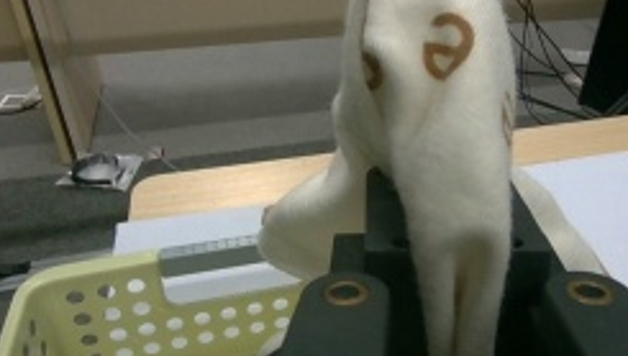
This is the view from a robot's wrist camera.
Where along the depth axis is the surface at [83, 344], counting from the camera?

32.3 centimetres

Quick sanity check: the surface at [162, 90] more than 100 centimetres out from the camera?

Yes

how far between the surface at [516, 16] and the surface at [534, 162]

135.4 centimetres

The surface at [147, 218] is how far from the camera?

50.5 centimetres

